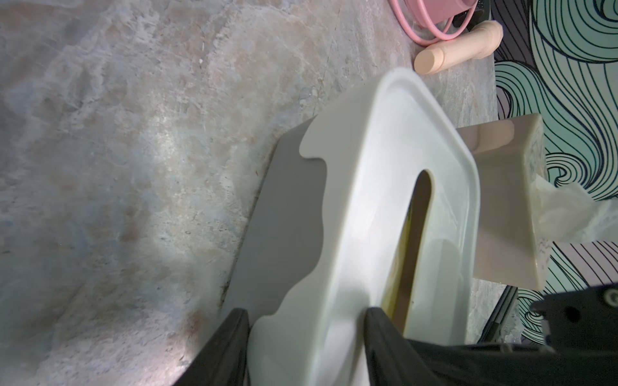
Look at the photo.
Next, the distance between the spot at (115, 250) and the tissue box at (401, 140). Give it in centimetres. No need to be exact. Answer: 14 cm.
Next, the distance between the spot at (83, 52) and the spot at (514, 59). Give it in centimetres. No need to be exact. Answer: 72 cm.
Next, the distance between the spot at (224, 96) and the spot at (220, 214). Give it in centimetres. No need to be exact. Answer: 6 cm.
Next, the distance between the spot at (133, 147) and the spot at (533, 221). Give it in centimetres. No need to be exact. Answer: 33 cm.
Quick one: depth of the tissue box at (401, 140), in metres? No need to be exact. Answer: 0.10 m.
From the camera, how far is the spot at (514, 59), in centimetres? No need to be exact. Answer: 48 cm.
